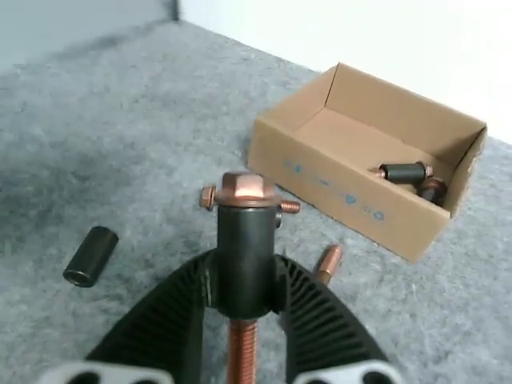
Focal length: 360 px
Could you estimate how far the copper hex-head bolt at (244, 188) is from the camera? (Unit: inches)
The camera is 4.1 in from the copper hex-head bolt at (244, 188).
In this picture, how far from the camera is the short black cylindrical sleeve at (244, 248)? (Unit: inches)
The depth is 4.2 in.
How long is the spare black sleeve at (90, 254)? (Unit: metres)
About 0.037 m.
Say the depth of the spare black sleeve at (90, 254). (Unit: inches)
Around 8.3 in.
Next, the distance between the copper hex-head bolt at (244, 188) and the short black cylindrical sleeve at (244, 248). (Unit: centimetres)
I'd say 1.8 cm.
